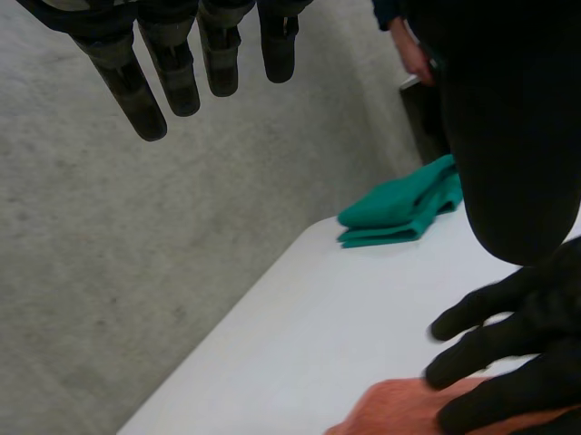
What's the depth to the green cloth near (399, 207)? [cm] Approximately 57.8 centimetres.
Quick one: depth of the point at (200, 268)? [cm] Approximately 72.3 centimetres.
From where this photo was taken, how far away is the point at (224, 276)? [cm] Approximately 75.9 centimetres.
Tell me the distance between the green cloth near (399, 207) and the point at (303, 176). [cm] Approximately 47.0 centimetres.
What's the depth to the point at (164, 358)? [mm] Approximately 633 millimetres.
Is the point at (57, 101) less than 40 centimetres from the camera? Nope.
